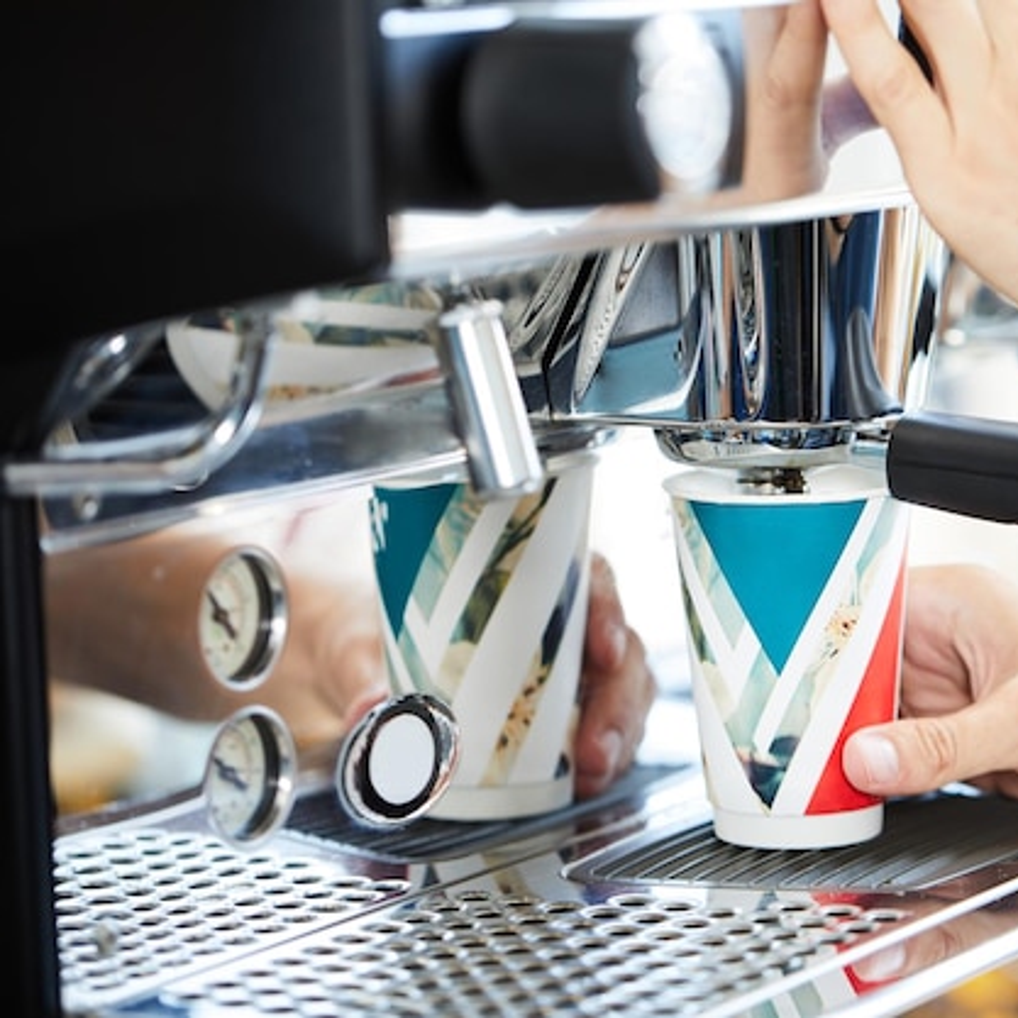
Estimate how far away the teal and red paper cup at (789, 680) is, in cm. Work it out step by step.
Endpoints: (810, 470), (825, 849)
Real span ≈ 10.8 cm
Apparent span = √((825 - 810)² + (849 - 470)²) = 379 px
Focal length ≈ 3940 px
Distance = focal length · real span / apparent span = 3940 · 10.8 / 379 = 112.3 cm
